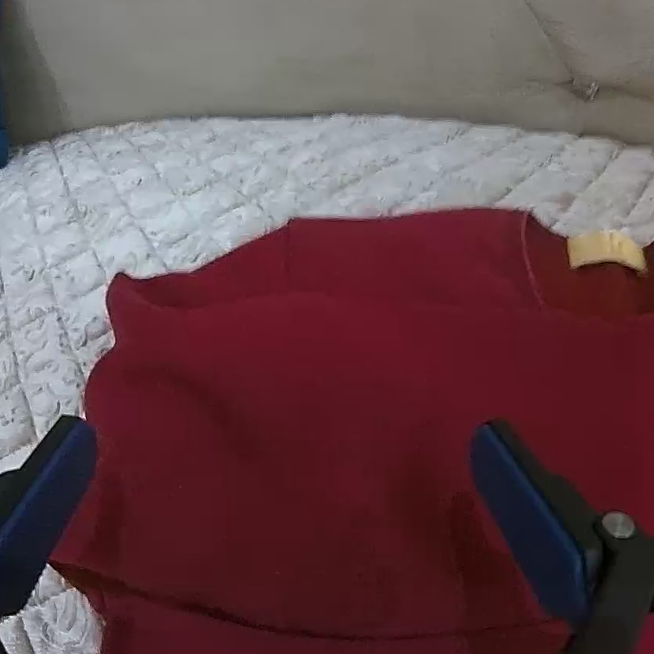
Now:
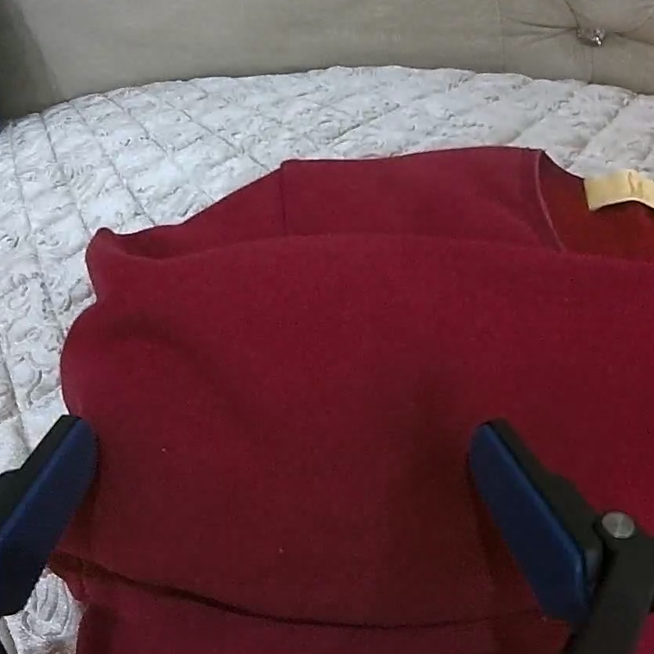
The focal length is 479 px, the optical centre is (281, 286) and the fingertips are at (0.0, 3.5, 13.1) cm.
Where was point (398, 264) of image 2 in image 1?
[393, 319]
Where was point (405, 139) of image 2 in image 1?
[402, 194]
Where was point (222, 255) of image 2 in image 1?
[232, 309]
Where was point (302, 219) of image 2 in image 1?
[306, 275]
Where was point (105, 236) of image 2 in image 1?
[122, 281]
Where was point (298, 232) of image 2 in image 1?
[301, 288]
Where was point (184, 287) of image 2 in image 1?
[203, 339]
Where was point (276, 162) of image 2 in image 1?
[282, 213]
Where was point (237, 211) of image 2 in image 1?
[245, 266]
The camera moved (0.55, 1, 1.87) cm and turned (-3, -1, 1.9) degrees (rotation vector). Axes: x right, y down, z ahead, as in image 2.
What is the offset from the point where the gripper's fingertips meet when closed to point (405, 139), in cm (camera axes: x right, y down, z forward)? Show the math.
In image 1: (402, 194)
Lens distortion: too large to triangulate
Depth by eye ≈ 24.0 cm
Right of the camera ≈ 6.6 cm
Down from the camera ≈ -7.8 cm
From the fingertips = (right, down, depth) − fingertips = (6.6, -7.8, 24.0) − (0.0, 3.5, 13.1) = (6.6, -11.3, 10.9) cm
Between the fingers? no
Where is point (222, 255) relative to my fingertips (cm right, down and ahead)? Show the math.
In image 1: (232, 309)
Lens distortion: small
With the camera's turn undone = (232, 309) rotated by (3, 1, -1.9) degrees = (241, 285)
Disparity in y = 285 − 255 = 30 px
Pixels from centre = 285 − 286 = -1 px
Depth = (focal length × move down − pixels from centre × move ahead) / disparity = (479 × 1 − (-1) × 1.87) / 30 = (479 − (-1.87)) / 30 = 480.87 / 30 = 16.0 cm
Right of the camera = (x − centre x) × depth / focal length = (222 − 281) × 16.0 / 479 = -2.0 cm
Down from the camera = (y − centre y) × depth / focal length = (255 − 286) × 16.0 / 479 = -1.0 cm
From the fingertips = (right, down, depth) − fingertips = (-2.0, -1.0, 16.0) − (0.0, 3.5, 13.1) = (-2.0, -4.5, 2.9) cm
Between the fingers? no
